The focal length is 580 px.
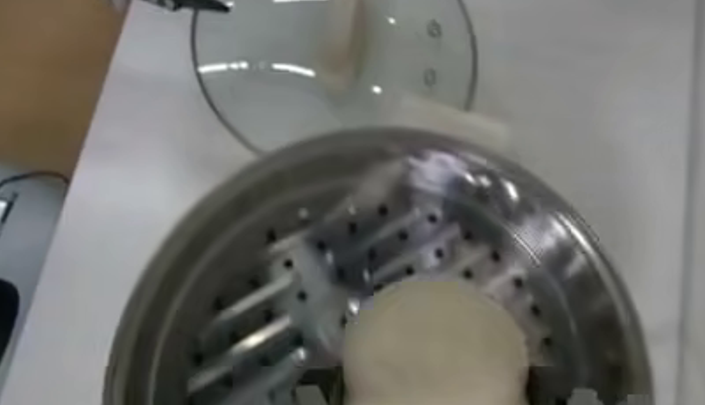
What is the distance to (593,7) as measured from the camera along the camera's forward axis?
623 mm

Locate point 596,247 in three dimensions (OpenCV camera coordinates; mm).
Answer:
(142, 26, 321)

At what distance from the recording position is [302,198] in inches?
14.00

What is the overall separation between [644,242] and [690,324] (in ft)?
0.301

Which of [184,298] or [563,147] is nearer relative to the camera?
[184,298]

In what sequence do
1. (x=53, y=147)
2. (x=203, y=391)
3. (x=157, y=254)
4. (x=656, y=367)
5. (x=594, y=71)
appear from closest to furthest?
(x=157, y=254) < (x=203, y=391) < (x=656, y=367) < (x=594, y=71) < (x=53, y=147)

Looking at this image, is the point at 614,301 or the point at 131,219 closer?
the point at 614,301

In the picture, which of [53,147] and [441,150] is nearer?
[441,150]

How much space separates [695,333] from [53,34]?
1.380 meters

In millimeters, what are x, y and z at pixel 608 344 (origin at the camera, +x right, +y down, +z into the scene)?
(148, 82, 316)

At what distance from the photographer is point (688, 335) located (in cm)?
52.6

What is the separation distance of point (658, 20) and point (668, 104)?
102 millimetres

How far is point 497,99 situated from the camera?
0.583m

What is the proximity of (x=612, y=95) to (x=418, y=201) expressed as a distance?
0.348 metres

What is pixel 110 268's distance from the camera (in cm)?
51.5

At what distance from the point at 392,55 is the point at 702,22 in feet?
1.200

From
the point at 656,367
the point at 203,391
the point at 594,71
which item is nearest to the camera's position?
the point at 203,391

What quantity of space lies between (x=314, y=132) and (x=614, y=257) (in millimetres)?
317

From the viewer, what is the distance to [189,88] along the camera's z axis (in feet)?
1.855

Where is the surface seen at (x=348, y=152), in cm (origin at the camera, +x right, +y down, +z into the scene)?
(-0.2, -2.9, 34.3)

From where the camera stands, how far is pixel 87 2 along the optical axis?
4.532 ft

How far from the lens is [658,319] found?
0.533 m

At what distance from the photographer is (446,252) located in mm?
363
